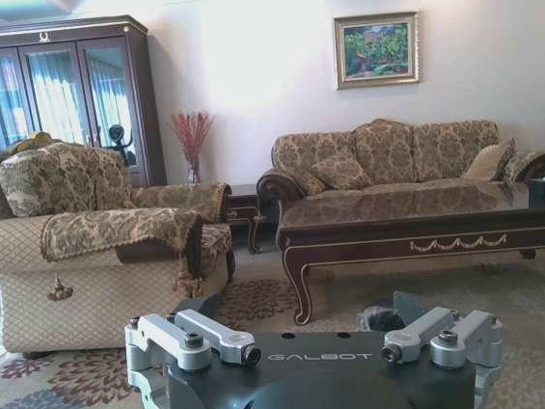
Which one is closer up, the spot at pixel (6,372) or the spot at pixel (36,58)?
The spot at pixel (6,372)

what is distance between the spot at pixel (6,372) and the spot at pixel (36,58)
2.80 meters

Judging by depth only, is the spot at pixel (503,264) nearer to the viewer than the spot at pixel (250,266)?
Yes

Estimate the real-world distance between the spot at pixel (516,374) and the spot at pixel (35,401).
1.82 meters

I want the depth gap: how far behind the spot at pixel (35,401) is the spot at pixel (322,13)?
2.10 meters

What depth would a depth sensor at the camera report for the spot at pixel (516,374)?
1.33 meters

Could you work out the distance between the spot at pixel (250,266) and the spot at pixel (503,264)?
1.73 meters

